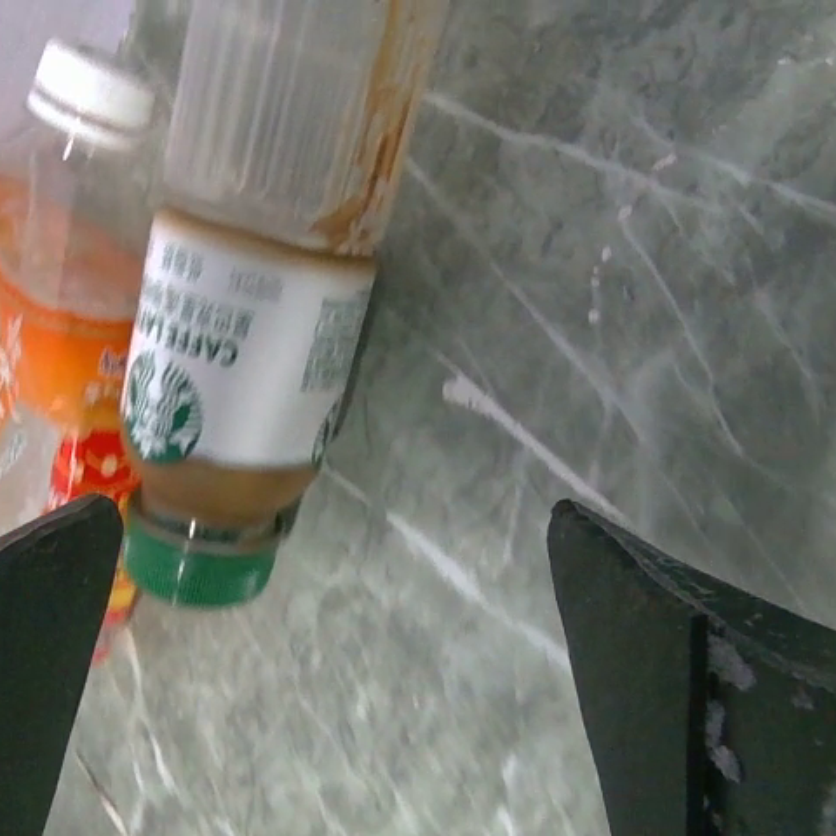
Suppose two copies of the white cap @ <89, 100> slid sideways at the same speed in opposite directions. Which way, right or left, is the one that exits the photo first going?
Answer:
left
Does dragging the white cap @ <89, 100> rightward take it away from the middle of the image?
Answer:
no
